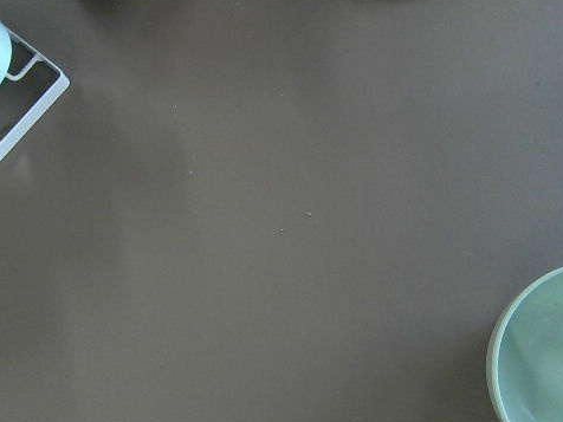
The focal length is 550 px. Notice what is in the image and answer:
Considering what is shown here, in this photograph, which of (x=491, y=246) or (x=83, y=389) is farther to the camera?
(x=491, y=246)

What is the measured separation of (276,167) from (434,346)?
0.551ft

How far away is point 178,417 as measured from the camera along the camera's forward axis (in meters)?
0.362

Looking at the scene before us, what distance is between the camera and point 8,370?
0.368m

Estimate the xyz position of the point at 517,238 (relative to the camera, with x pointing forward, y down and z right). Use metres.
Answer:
(0.394, 0.019, 0.166)

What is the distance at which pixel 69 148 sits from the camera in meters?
0.405

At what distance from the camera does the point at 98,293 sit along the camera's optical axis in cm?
38.1

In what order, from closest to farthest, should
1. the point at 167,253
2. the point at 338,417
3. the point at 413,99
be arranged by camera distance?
1. the point at 338,417
2. the point at 167,253
3. the point at 413,99

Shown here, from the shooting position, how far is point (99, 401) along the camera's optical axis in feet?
1.195

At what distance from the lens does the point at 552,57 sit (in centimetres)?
42.4

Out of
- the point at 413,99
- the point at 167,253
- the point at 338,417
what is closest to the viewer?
the point at 338,417

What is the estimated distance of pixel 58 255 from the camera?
386 millimetres

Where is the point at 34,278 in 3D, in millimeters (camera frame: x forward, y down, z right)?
(383, 48, -175)

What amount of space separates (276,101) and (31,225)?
20.0cm

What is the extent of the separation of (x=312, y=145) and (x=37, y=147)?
0.203 metres

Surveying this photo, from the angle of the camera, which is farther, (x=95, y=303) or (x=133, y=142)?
(x=133, y=142)

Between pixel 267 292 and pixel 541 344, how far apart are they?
0.617 feet

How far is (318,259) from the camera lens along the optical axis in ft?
1.273

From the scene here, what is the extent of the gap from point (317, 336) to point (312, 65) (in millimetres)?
201

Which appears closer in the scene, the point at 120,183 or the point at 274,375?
the point at 274,375

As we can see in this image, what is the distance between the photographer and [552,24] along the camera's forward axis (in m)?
0.431

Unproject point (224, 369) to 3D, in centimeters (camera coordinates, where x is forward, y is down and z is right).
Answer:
(37.0, 10.8, -3.9)
